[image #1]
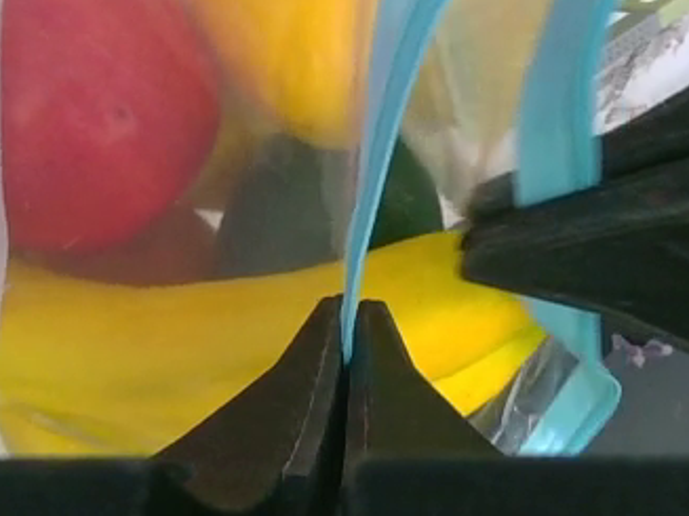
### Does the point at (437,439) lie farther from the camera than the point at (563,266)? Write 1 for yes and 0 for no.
0

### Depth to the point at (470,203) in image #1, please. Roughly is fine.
0.15m

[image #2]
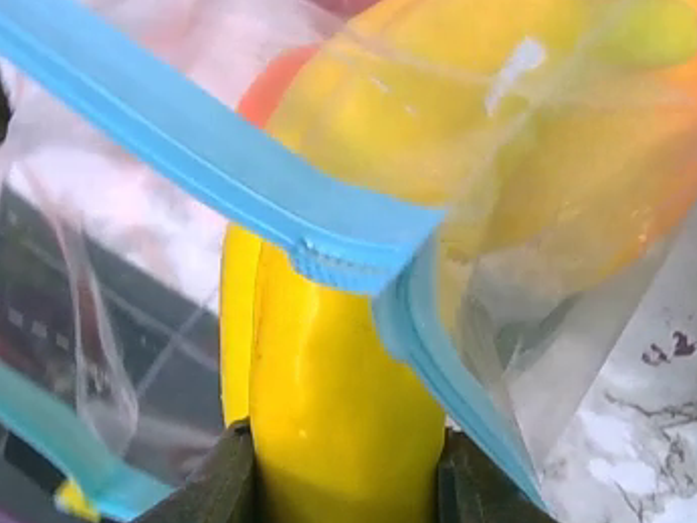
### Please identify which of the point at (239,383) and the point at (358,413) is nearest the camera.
The point at (358,413)

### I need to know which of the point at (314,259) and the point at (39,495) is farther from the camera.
The point at (39,495)

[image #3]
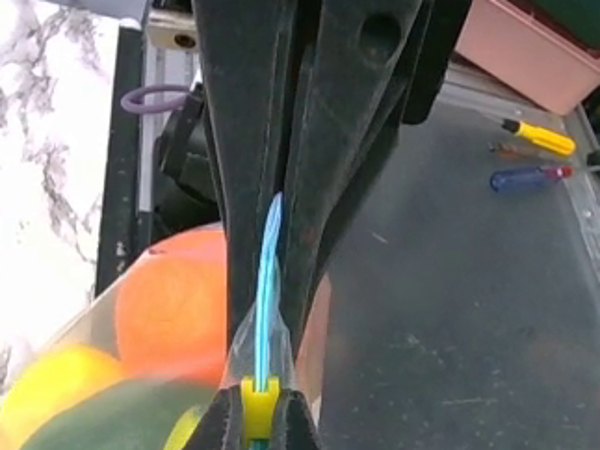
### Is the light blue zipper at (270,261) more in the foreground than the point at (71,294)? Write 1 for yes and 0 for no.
1

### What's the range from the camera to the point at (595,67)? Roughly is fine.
0.93m

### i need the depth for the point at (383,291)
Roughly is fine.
0.67m

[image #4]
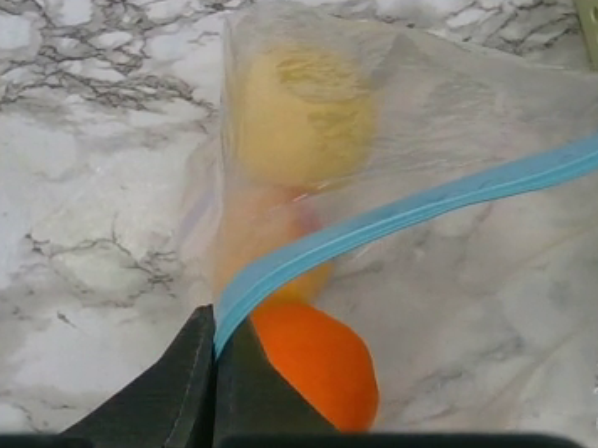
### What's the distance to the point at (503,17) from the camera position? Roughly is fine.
0.42m

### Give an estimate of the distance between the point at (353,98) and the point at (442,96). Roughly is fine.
0.06m

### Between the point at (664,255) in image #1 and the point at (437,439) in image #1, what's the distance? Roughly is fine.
0.07m

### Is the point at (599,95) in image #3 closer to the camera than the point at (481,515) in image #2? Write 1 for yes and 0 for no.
0

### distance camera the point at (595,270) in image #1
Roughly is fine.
0.15m

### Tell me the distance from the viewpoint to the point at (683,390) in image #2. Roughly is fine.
0.29m

